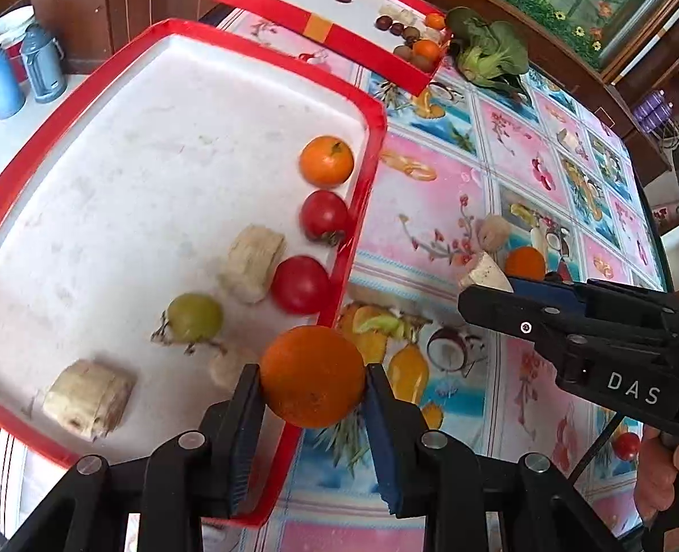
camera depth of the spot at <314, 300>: 18 centimeters.
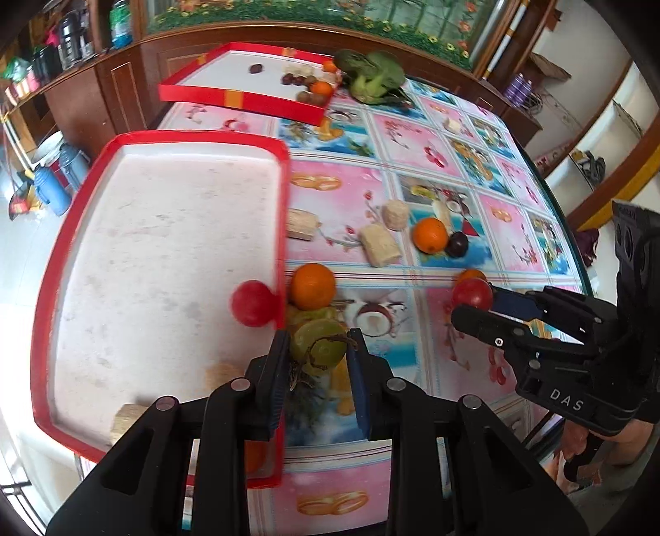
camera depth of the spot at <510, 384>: 20 centimeters.
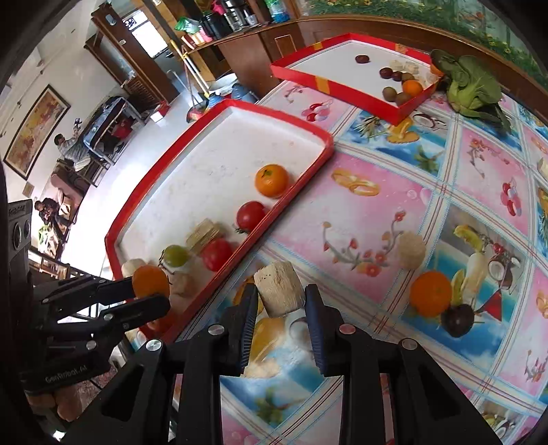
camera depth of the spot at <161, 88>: 236 centimeters.
